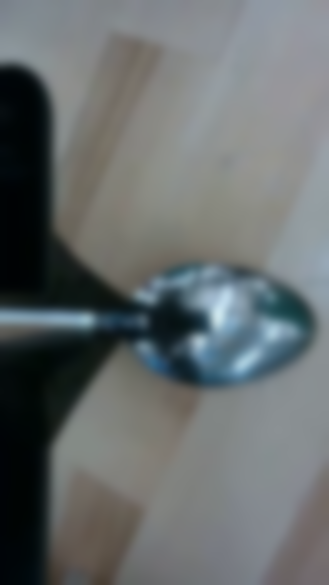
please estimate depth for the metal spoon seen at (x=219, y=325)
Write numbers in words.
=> eighty-nine millimetres
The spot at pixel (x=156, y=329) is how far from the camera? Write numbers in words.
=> ninety-two millimetres
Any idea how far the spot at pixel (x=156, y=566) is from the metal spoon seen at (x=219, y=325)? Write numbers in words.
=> ninety-four millimetres
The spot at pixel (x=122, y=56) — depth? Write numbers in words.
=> one hundred eight millimetres
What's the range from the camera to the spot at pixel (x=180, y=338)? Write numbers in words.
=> ninety-one millimetres
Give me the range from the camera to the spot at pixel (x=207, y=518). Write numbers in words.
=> one hundred three millimetres
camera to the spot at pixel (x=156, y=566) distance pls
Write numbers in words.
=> one hundred seven millimetres
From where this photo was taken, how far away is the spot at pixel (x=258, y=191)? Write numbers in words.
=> ninety-eight millimetres
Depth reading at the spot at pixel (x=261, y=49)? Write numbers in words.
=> ninety-eight millimetres
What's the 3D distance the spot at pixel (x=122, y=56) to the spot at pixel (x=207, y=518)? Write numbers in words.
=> one hundred sixty-nine millimetres
